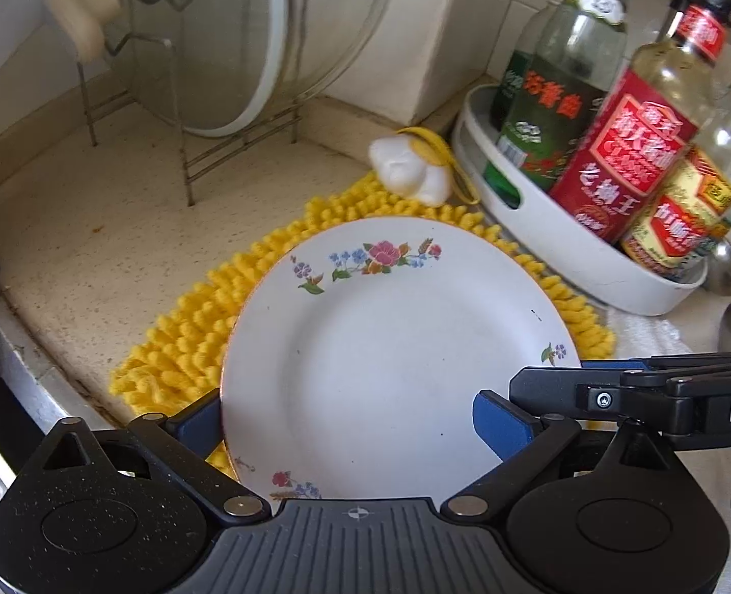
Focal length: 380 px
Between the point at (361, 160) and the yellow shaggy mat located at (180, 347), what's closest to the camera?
The yellow shaggy mat located at (180, 347).

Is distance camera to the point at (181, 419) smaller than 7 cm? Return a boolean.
False

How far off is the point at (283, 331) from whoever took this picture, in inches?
5.8 in.

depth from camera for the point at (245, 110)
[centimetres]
21.1 cm.

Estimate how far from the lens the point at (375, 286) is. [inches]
6.6 in.

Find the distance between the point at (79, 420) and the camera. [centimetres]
8.1 cm.

